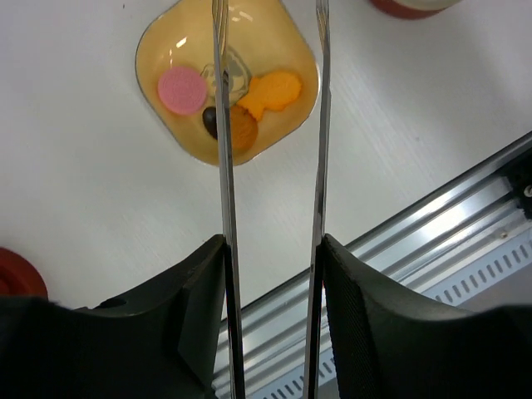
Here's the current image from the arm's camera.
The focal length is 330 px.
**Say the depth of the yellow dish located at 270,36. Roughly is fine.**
30 centimeters

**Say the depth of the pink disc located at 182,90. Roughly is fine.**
30 centimeters

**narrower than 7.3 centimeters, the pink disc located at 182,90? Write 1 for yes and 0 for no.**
1

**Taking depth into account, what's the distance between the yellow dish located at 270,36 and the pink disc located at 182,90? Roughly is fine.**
10 centimeters

